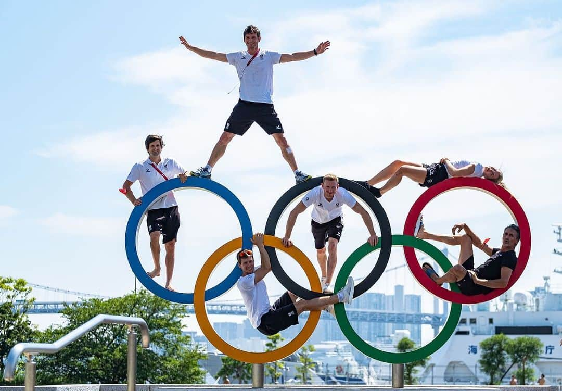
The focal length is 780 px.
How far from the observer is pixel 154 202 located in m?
13.6

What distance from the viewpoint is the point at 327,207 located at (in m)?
13.1

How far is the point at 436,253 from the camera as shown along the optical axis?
13.2m

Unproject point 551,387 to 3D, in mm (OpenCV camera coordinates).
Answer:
(4960, 3507, 14250)

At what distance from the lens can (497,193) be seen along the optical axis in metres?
13.2

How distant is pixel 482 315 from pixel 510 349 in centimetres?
1307

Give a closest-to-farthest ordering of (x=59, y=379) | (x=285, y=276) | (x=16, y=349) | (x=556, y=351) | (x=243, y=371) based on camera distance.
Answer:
(x=16, y=349) → (x=285, y=276) → (x=59, y=379) → (x=243, y=371) → (x=556, y=351)

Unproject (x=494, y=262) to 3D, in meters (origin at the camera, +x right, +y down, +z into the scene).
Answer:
(3.56, 1.11, 12.98)

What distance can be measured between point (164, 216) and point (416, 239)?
14.4ft

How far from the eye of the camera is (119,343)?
1348 inches

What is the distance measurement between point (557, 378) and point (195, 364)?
123 feet

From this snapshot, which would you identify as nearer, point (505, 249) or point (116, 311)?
point (505, 249)

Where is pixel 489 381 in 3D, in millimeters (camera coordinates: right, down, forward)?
(17184, 15322, 64000)

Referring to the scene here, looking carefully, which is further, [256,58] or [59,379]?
[59,379]

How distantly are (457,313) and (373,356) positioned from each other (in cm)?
175

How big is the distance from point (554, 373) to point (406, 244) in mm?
57955

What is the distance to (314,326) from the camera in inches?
504

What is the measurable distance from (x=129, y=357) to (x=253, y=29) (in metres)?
6.57

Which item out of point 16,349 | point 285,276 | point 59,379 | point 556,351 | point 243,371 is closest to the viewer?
point 16,349

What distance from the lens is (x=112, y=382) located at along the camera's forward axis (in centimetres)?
3303

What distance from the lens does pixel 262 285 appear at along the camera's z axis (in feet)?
41.6

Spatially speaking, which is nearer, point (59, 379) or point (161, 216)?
point (161, 216)

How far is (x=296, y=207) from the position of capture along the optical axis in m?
13.0
